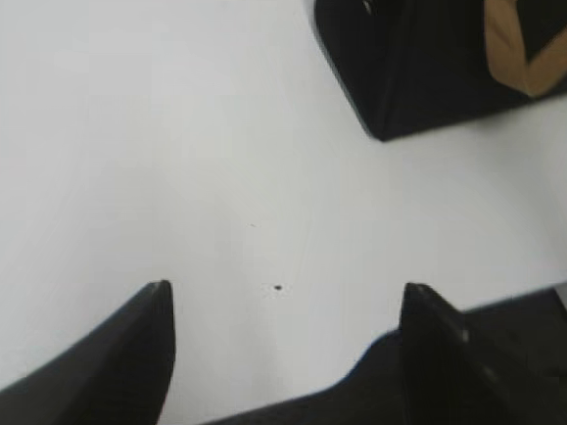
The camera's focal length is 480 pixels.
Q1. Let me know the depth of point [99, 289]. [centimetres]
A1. Approximately 35.8 centimetres

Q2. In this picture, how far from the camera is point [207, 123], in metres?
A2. Approximately 0.434 metres

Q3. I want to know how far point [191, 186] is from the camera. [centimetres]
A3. Approximately 40.2 centimetres

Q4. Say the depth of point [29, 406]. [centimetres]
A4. Approximately 6.9 centimetres

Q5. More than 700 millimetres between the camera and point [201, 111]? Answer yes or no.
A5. No

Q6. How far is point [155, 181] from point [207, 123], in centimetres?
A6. Approximately 7.4 centimetres

